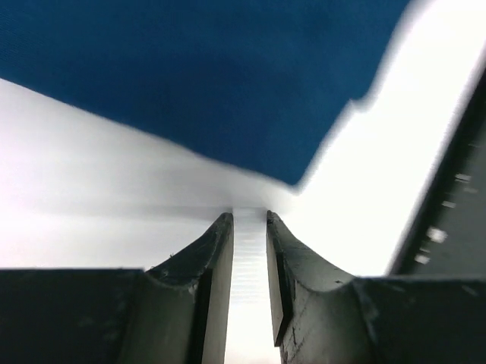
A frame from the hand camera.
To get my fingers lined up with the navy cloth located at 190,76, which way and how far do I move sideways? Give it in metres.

left 0.023 m

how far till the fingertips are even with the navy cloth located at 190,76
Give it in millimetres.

22 mm

